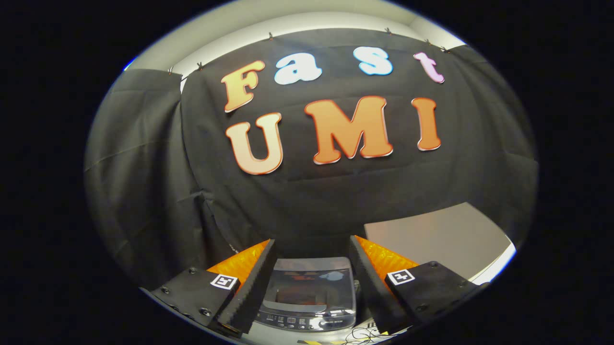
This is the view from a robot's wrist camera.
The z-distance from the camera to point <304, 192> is 75 centimetres.
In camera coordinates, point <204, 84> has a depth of 62 centimetres.
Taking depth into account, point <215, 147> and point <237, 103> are 31 centimetres apart.
